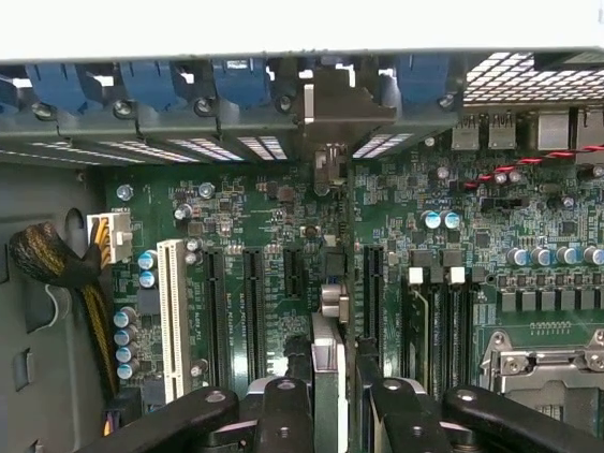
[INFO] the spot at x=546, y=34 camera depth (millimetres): 64
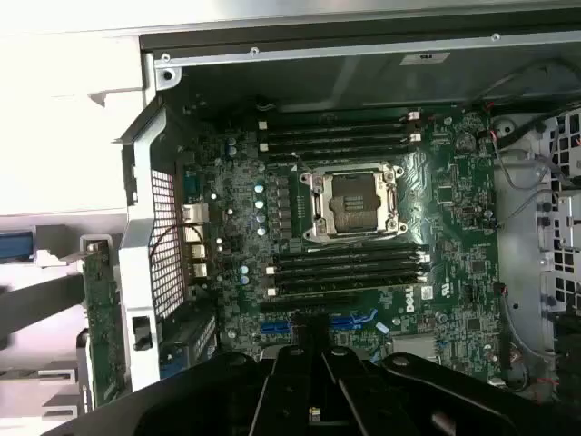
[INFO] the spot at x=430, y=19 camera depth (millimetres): 197
